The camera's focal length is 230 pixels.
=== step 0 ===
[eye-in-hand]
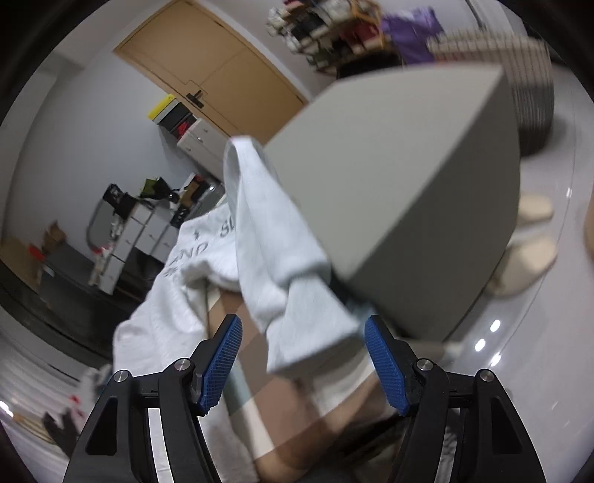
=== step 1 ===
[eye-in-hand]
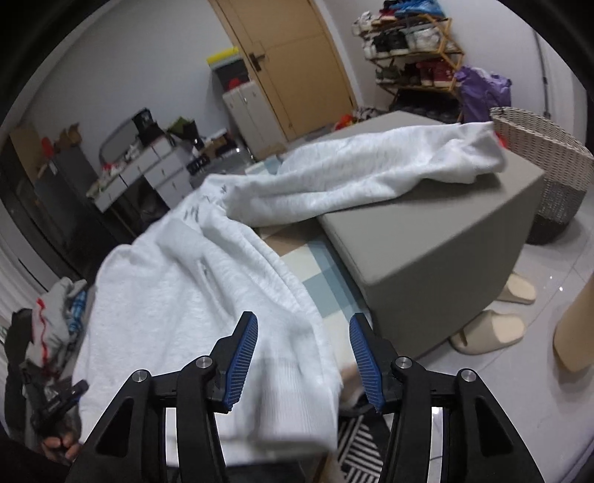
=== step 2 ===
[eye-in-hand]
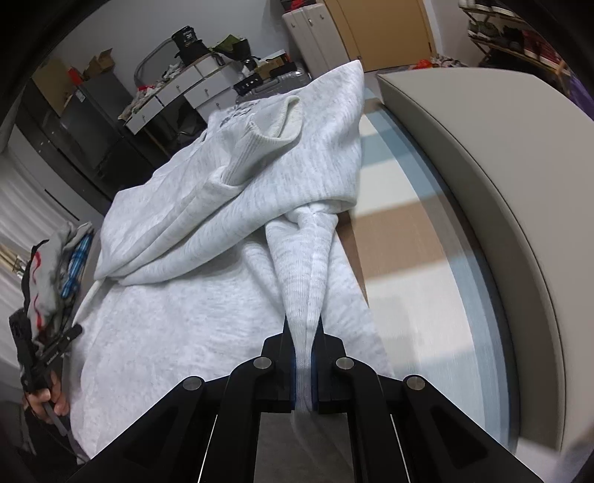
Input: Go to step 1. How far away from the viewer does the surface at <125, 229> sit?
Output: Its depth is about 1.53 m.
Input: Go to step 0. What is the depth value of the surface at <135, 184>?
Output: Its depth is about 1.43 m.
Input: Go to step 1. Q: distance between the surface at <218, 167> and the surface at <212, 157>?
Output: Roughly 0.09 m.
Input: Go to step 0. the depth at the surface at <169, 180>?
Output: It's roughly 1.57 m from the lens.
